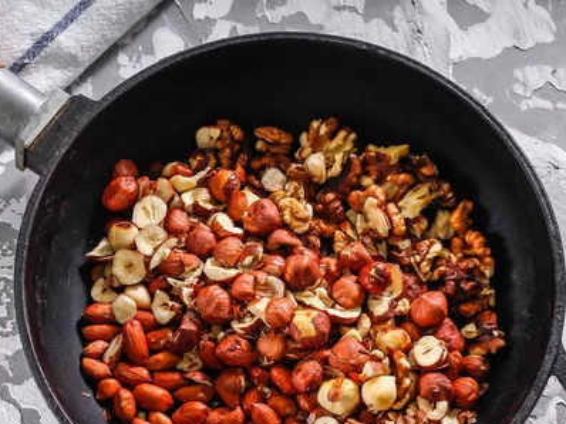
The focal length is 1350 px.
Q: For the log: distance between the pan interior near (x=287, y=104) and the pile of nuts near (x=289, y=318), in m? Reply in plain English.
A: As the crow flies, the pan interior near (x=287, y=104) to the pile of nuts near (x=289, y=318) is 0.127 meters.
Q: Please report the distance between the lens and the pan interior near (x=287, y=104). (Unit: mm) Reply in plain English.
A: In camera coordinates, the pan interior near (x=287, y=104) has a depth of 684 millimeters.
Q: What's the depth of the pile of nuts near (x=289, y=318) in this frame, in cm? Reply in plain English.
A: The camera sees the pile of nuts near (x=289, y=318) at a depth of 61.4 centimeters.
